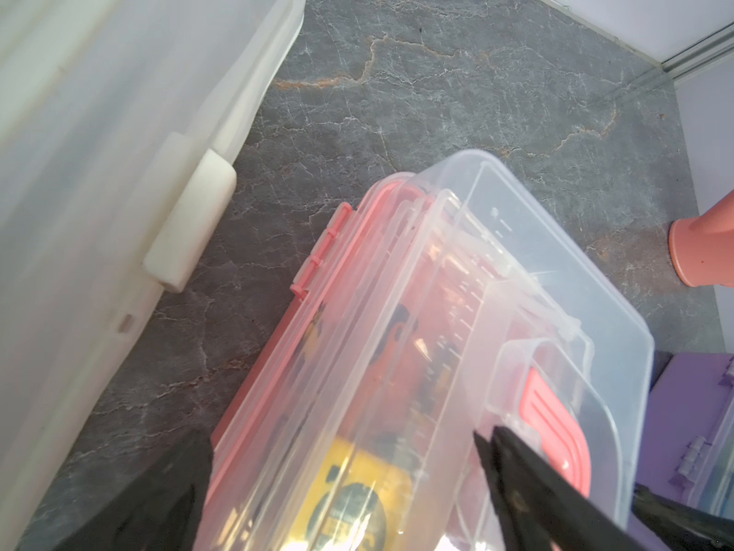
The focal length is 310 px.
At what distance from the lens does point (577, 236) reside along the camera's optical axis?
1.224 ft

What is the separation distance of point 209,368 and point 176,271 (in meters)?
0.092

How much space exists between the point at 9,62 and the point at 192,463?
0.096 meters

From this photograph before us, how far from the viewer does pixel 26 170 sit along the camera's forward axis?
0.192 ft

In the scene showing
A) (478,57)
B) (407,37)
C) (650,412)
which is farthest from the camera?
(650,412)

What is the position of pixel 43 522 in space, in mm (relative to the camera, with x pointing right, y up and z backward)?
(-151, -108, -131)

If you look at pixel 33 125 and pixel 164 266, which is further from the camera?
pixel 164 266

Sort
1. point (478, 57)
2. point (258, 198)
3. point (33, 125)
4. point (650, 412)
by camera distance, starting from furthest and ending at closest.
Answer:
point (650, 412), point (478, 57), point (258, 198), point (33, 125)

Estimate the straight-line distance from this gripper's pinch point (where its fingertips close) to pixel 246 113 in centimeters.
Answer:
12.5

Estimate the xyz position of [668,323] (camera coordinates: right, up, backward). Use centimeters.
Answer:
(39.7, -5.9, -44.9)

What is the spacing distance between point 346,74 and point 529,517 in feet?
0.885

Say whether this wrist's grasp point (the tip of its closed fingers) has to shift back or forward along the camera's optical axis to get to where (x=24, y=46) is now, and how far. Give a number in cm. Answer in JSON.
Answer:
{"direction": "back", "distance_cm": 3.9}

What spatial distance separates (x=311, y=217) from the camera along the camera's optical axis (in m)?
0.216

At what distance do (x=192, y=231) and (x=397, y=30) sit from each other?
0.891ft

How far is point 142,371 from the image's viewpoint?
0.515 feet

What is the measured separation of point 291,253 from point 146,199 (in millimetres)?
116

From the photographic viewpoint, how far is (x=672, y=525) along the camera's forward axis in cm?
19.0

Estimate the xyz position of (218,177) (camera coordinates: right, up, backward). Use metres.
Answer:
(-0.057, 0.035, -0.111)

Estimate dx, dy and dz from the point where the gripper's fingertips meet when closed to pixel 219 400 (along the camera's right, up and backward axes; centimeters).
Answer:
(-7.8, -1.9, -7.8)

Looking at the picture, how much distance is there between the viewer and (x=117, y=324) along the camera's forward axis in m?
0.095

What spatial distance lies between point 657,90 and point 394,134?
55.1cm

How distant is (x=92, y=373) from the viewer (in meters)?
0.091

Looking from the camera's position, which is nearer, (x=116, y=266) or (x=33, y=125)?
(x=33, y=125)

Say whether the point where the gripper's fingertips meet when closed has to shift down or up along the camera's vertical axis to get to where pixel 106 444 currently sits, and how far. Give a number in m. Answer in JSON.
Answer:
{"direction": "down", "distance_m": 0.031}

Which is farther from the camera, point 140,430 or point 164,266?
point 140,430

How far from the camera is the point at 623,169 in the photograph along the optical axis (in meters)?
0.447

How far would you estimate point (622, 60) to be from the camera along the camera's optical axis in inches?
19.35
